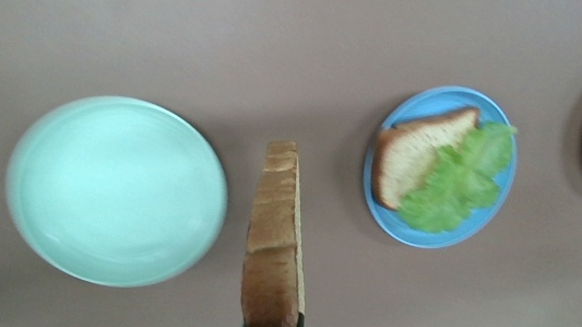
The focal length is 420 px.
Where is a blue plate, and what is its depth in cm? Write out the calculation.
Location: (117, 190)
Endpoints: (7, 191), (226, 191)
Span in the image = 226 − 7 = 219 px
True span ≈ 21.1 cm
Distance from the camera = focal length × true span / span in the image = 420 × 21.1 / 219 = 40.5 cm
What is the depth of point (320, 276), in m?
0.536
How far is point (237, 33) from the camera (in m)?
0.430
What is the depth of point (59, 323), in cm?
47.3
